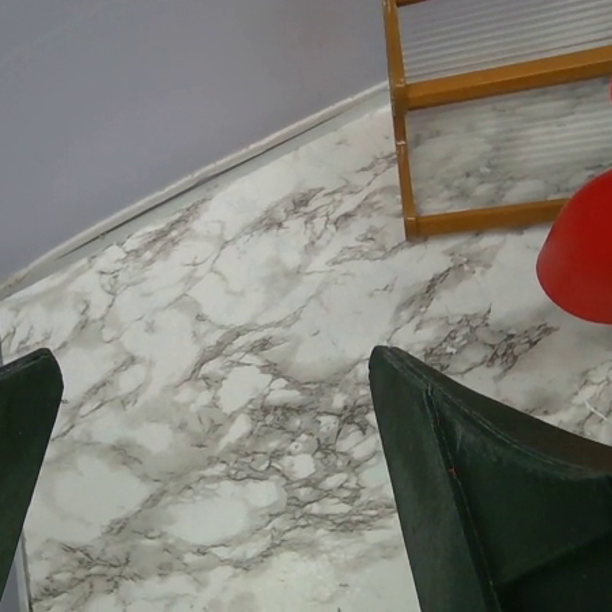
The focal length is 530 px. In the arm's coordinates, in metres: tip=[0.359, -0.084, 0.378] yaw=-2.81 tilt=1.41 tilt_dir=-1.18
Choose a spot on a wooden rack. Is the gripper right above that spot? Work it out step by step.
Wooden rack: pixel (575, 67)
Where the gripper would land: (358, 519)
Error right in the picture: about 0.213 m
Error up in the picture: about 0.283 m
Picture right, in the arm's axes = (cos(yaw), sin(yaw)) = (cos(-2.81), sin(-2.81)) = (-0.946, -0.326)
Picture up, in the arm's axes = (-sin(yaw), cos(yaw)) = (0.326, -0.946)
Move = error right * picture right + error up * picture up = 0.213 * (-0.946, -0.326) + 0.283 * (0.326, -0.946) = (-0.109, -0.337) m
Target = tip + move = (0.359, -0.084) + (-0.109, -0.337) = (0.250, -0.421) m
Length of the move = sqrt((-0.109)^2 + (-0.337)^2) = 0.354 m
Lined up (within 0.02 m)? 0.354 >= 0.02, so no
